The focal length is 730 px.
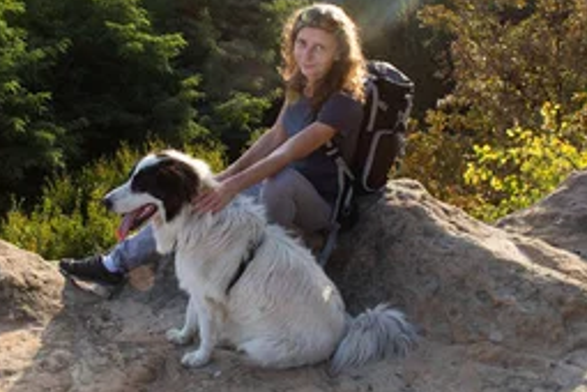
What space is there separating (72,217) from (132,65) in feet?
16.7

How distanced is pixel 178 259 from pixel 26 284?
1.15 meters

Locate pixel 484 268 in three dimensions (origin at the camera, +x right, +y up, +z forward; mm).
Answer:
(1009, -395, 4095)

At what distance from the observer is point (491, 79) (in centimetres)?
1125

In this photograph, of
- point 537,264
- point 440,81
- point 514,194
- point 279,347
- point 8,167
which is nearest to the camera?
point 279,347

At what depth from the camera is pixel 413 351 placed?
12.7ft

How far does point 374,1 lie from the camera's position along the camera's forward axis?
21847 millimetres

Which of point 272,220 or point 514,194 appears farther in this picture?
point 514,194

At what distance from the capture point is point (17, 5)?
11.7 m

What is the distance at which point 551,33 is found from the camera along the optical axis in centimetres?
1119

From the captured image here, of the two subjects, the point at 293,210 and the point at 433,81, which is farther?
the point at 433,81

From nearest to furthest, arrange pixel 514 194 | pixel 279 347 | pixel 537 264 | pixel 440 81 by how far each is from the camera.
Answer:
1. pixel 279 347
2. pixel 537 264
3. pixel 514 194
4. pixel 440 81

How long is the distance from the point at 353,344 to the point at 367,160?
116 cm

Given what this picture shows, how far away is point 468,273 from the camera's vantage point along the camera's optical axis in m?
4.10

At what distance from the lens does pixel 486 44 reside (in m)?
11.5

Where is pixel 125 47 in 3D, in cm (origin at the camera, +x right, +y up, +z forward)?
(-293, 257, 1238)

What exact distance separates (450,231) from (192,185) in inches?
62.5

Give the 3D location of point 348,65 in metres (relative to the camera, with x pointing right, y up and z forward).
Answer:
(0.29, 0.73, 4.17)

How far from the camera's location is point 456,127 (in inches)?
482

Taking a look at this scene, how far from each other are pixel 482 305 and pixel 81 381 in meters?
2.12

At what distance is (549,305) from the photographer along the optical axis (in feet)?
12.9

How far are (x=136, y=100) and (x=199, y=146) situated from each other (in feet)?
5.35

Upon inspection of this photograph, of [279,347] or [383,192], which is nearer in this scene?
[279,347]
